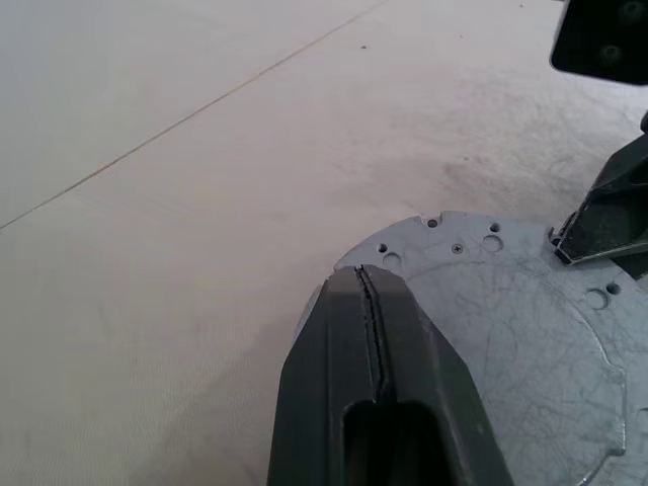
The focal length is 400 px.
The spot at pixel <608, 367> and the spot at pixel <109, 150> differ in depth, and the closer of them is the spot at pixel <608, 367>.
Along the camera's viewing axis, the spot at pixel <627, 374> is 88 millimetres out.
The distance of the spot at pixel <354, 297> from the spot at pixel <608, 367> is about 64 millimetres.
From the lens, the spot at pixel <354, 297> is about 74 millimetres away.
